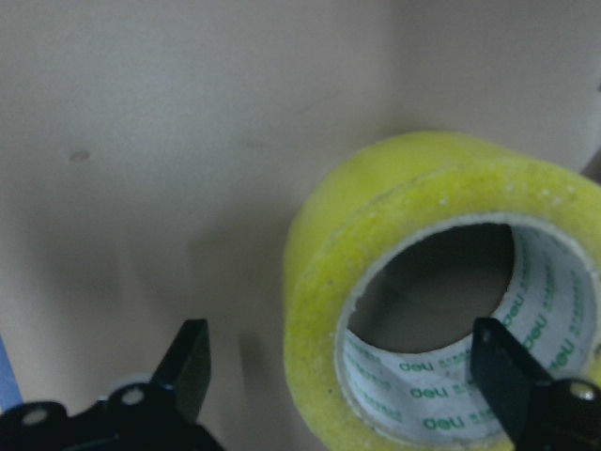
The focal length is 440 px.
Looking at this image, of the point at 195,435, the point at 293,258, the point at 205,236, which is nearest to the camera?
the point at 195,435

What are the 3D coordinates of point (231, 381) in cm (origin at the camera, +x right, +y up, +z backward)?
(-3.3, -6.8, -19.1)

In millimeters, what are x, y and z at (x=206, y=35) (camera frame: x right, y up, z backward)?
(-34, 62, -144)

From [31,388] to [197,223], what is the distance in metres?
0.10

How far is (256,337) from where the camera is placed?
0.18 metres

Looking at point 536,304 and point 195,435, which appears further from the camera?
point 536,304

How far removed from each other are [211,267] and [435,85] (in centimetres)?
10.7

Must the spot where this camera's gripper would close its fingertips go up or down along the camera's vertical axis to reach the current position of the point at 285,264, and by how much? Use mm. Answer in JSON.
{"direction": "up", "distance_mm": 24}

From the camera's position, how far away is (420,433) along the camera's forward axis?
143 millimetres

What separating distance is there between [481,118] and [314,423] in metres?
0.12

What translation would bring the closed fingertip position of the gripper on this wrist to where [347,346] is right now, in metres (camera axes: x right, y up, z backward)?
(0.004, -0.010, -0.015)

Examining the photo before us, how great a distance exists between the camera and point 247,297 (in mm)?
178

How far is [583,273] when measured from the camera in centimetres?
12.7

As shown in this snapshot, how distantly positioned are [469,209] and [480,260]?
74mm

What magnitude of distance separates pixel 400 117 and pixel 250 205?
64 mm

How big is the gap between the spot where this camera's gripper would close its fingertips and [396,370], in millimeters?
35

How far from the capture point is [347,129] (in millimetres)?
158

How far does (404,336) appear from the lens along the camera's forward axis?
0.616 feet

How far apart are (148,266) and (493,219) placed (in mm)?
124

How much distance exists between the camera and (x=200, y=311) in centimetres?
17.8

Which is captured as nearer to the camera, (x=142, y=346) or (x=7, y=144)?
(x=7, y=144)

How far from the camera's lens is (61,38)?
14.1cm

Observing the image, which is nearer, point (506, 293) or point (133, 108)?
point (133, 108)

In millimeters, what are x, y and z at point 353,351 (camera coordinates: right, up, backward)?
(18, -51, -174)

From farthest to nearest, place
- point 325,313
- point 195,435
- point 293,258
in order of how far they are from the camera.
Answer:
point 293,258 → point 325,313 → point 195,435

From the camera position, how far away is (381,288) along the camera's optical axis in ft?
0.59

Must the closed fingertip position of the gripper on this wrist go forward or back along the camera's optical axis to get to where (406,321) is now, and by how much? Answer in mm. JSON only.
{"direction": "forward", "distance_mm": 27}
